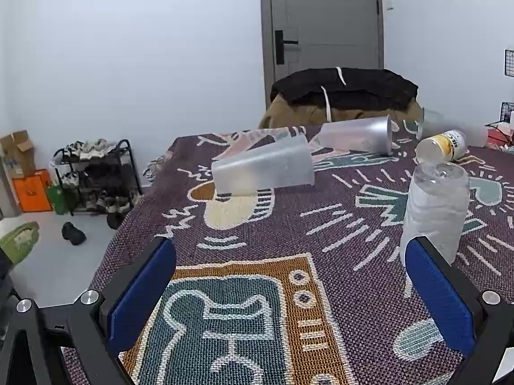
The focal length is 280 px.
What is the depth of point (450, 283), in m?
0.072
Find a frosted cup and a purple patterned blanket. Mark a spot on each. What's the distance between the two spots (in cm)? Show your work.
Frosted cup: at (277, 164), depth ≈ 41.2 cm
Purple patterned blanket: at (290, 315), depth ≈ 20.9 cm
Gap across the image ≈ 12.7 cm
Depth gap = 41.2 − 20.9 = 20.3 cm
Total distance = √(gap across the image² + depth gap²) = √(12.7² + 20.3²) = 23.9 cm
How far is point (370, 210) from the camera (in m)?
0.367
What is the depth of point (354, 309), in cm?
21.1
